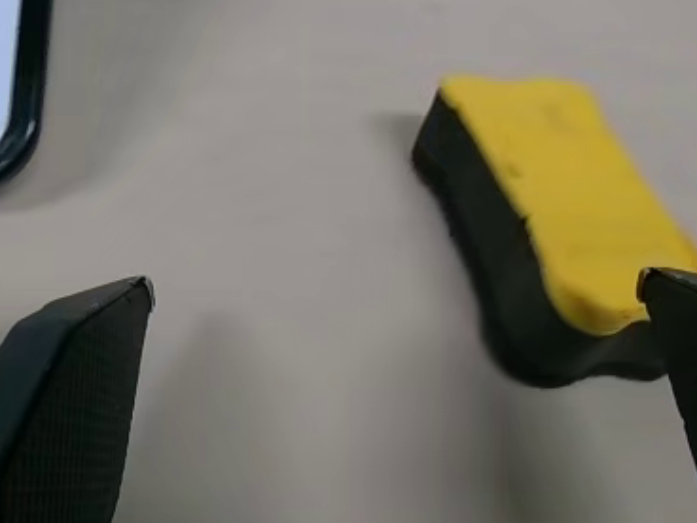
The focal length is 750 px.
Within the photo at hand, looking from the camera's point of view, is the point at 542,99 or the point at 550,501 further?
the point at 542,99

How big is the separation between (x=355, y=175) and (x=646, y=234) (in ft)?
0.199

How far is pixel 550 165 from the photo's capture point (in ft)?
0.474

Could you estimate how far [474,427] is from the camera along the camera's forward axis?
0.124 meters

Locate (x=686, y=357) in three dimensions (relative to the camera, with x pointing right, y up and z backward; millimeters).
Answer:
(42, -12, -94)

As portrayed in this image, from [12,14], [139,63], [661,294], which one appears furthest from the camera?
[139,63]

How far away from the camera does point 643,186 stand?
0.146 metres

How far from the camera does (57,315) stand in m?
0.077

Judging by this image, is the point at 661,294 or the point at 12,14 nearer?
the point at 661,294

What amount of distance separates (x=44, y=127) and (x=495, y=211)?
0.092 meters

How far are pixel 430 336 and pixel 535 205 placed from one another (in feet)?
0.098

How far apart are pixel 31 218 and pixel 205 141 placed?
41 millimetres

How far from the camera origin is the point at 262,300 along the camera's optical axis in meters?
0.132

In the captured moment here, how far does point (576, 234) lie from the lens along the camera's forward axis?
13.1cm

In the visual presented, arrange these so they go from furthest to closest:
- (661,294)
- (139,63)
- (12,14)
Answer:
(139,63)
(12,14)
(661,294)

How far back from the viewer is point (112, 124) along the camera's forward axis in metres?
0.155

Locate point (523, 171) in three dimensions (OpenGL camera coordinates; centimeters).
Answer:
(3.3, 1.7, -14.1)

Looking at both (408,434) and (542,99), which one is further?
(542,99)

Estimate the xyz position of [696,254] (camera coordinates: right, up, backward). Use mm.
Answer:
(62, 1, -134)

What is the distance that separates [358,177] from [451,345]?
46mm

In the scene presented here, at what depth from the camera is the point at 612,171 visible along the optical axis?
0.486 feet

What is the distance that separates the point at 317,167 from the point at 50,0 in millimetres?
62

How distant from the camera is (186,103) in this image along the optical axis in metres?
0.164
